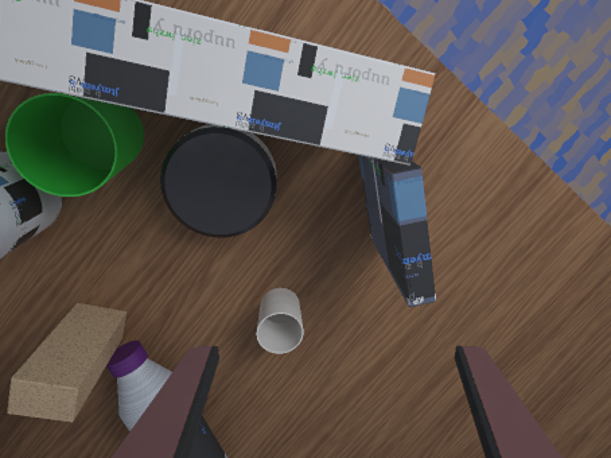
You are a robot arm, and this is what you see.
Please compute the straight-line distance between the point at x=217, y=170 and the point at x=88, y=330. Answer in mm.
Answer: 164 mm
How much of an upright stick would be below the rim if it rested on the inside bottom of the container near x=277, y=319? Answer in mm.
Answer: 44 mm
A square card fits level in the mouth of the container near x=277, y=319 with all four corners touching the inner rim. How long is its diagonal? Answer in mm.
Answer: 35 mm
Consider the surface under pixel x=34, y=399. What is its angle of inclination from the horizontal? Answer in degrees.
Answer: 0°
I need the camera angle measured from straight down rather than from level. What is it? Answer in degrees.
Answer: 19°
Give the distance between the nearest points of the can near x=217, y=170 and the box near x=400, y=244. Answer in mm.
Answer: 69 mm
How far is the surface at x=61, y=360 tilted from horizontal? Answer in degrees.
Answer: 90°
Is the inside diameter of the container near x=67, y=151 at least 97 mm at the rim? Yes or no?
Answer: no
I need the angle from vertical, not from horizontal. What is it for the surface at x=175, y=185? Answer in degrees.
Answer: 90°
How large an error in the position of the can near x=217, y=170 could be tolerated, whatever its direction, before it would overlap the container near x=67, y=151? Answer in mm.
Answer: 22 mm
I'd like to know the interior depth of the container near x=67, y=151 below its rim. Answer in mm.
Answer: 64 mm
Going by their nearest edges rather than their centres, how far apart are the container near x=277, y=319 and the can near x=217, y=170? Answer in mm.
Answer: 67 mm
